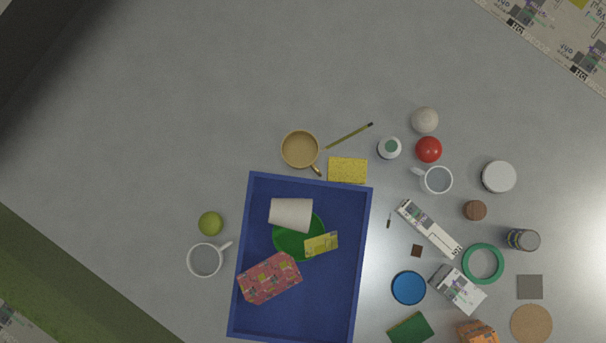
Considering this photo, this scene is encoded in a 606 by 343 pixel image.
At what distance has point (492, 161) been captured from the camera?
2136mm

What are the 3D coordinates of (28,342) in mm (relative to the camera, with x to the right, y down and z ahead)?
(-926, 578, 2950)

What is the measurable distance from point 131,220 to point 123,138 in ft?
0.672

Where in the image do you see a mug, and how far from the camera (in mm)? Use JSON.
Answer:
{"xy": [206, 258], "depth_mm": 2154}

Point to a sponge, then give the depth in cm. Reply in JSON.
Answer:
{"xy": [346, 170], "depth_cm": 212.8}

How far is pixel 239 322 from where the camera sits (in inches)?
84.56

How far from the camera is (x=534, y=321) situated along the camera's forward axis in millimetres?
2147

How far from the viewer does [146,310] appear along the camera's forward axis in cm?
215.2

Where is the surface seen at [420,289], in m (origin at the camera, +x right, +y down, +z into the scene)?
(0.285, 0.287, 2.119)

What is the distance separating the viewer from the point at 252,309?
2.149 m

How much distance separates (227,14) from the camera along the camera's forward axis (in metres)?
2.184

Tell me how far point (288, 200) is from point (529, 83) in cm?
67.4

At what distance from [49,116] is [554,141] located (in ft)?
4.128

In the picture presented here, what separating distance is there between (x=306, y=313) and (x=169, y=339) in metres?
0.609

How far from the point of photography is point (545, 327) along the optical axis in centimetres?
214.6

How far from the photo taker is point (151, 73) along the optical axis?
2178 mm
